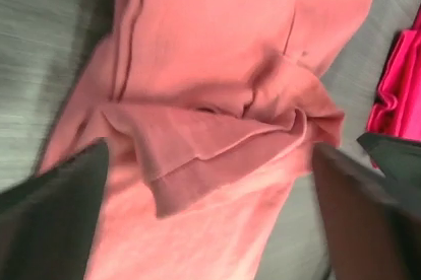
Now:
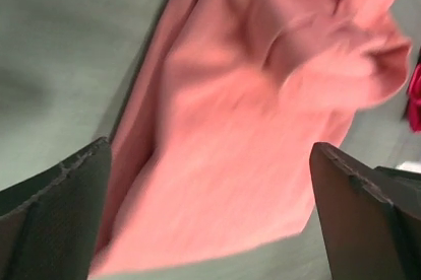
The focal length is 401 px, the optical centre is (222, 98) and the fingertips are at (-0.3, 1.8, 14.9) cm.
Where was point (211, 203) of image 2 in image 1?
out of view
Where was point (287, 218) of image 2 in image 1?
out of view
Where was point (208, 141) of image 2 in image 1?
[116, 249]
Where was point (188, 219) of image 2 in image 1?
out of view
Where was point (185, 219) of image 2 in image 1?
out of view
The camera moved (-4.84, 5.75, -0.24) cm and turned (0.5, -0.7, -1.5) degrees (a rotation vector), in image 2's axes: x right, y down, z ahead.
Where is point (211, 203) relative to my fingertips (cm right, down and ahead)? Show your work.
Match in image 1: out of view, so can't triangulate
Depth ≈ 22.3 cm
Right of the camera = (x - centre x) · depth / focal length = (211 - 222) · 22.3 / 401 = -0.6 cm
Down from the camera = (y - centre y) · depth / focal length = (203 - 98) · 22.3 / 401 = 5.8 cm
Offset = (right, down, depth) - fingertips = (-0.6, 5.8, 22.3) - (-0.3, 1.8, 14.9) = (-0.3, 4.0, 7.4) cm
Between the fingers? no
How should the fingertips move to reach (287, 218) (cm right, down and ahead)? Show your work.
Match in image 1: out of view, so can't triangulate
Depth ≈ 30.2 cm
Right of the camera = (x - centre x) · depth / focal length = (287 - 222) · 30.2 / 401 = 4.9 cm
Down from the camera = (y - centre y) · depth / focal length = (218 - 98) · 30.2 / 401 = 9.0 cm
Offset = (right, down, depth) - fingertips = (4.9, 9.0, 30.2) - (-0.3, 1.8, 14.9) = (5.2, 7.2, 15.3) cm
Between the fingers? no
